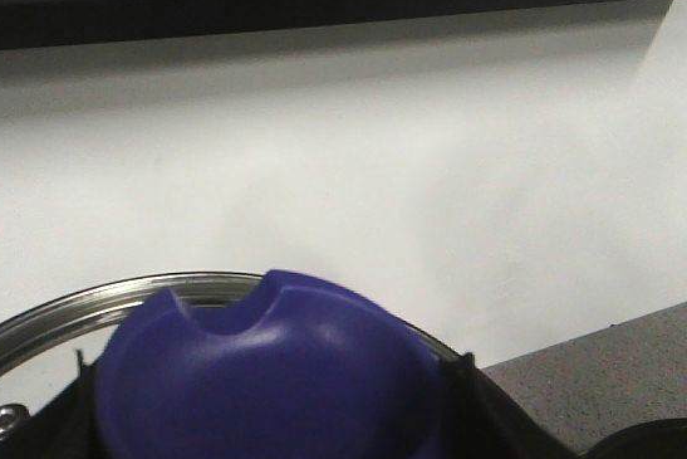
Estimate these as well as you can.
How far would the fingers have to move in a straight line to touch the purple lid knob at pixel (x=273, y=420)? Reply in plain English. Measured at the fingertips, my distance to the purple lid knob at pixel (x=273, y=420) is 0.6 inches.
